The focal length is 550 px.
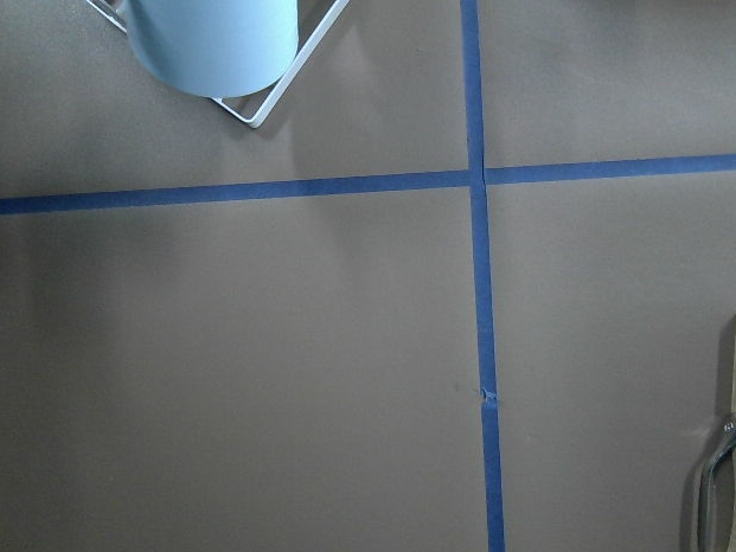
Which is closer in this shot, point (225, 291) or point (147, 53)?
point (147, 53)

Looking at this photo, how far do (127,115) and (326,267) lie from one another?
152 mm

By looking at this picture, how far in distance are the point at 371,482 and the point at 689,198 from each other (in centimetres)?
25.6

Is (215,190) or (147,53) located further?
(215,190)

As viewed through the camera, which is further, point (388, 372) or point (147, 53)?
point (388, 372)

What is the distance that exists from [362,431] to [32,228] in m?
0.237

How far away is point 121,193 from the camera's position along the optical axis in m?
0.336

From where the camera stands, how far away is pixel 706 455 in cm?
32.8

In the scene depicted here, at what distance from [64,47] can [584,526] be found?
0.429 metres

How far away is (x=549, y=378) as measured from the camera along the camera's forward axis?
0.331m

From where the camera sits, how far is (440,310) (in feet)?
1.090

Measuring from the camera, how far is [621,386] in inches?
12.98

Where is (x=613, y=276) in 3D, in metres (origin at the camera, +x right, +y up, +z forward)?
(0.147, 0.000, 0.329)

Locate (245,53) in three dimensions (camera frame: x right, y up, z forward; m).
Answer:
(-0.050, 0.091, 0.227)

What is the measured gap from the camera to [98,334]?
0.339m

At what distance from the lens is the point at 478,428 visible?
0.333m

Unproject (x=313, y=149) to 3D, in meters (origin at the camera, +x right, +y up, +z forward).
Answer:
(-0.033, 0.076, 0.333)

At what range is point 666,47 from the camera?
0.325 metres

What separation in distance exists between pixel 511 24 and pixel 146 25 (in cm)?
21.0

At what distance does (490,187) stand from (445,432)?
0.494ft

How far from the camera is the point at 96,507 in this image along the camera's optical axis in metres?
0.341
